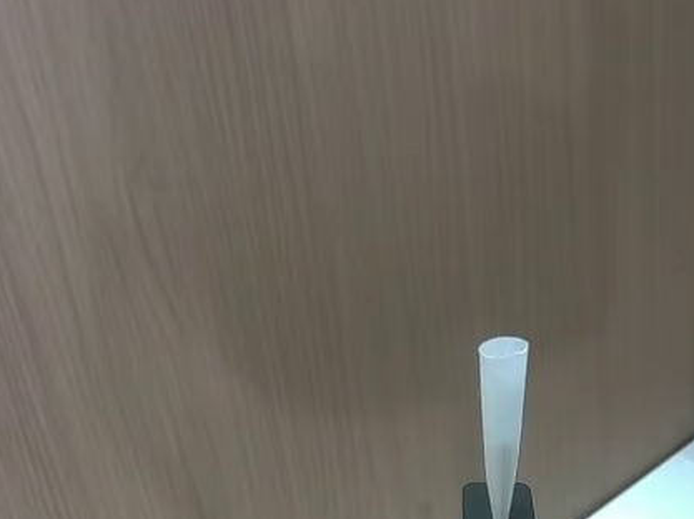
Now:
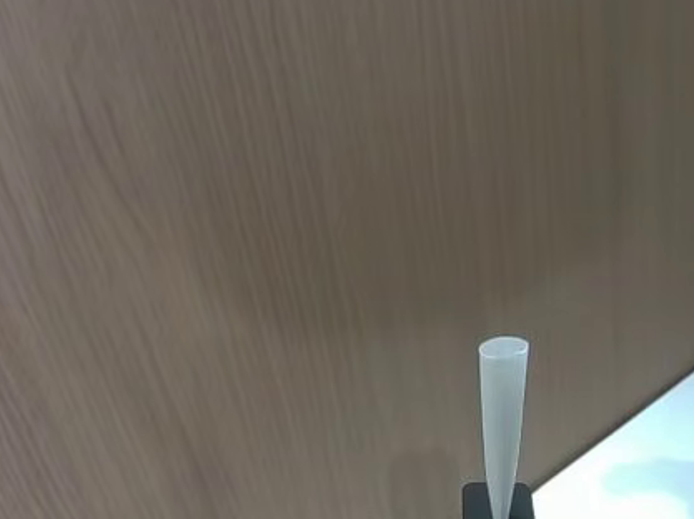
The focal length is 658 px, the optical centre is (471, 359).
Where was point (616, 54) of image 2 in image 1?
[601, 164]
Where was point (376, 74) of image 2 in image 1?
[388, 183]
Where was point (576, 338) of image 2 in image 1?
[563, 419]
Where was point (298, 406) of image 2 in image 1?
[303, 478]
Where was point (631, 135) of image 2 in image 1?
[615, 235]
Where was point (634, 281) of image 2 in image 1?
[619, 367]
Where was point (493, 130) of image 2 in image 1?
[489, 231]
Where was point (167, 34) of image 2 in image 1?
[212, 152]
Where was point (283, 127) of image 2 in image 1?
[305, 228]
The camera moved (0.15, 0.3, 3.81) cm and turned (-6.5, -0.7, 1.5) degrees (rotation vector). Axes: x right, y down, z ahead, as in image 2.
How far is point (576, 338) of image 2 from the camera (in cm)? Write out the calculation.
Match in image 1: (563, 419)
Lens distortion: small
Without the rotation = (563, 419) rotated by (6.5, 0.7, -1.5) degrees = (571, 342)
Disparity in x = 571 − 576 = -5 px, too small to triangulate
Estimated depth ≈ 58.1 cm
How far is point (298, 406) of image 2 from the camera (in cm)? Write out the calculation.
Match in image 1: (303, 478)
Lens distortion: small
Without the rotation = (303, 478) rotated by (6.5, 0.7, -1.5) degrees = (316, 406)
Disparity in x = 316 − 298 = 18 px
Pixels from centre = 316 − 471 = -155 px
Depth = (focal length × move right − pixels from centre × move ahead) / disparity = (658 × 0.15 − (-155) × 3.81) / 18 = (98.7 − (-590.55)) / 18 = 689.25 / 18 = 38.3 cm
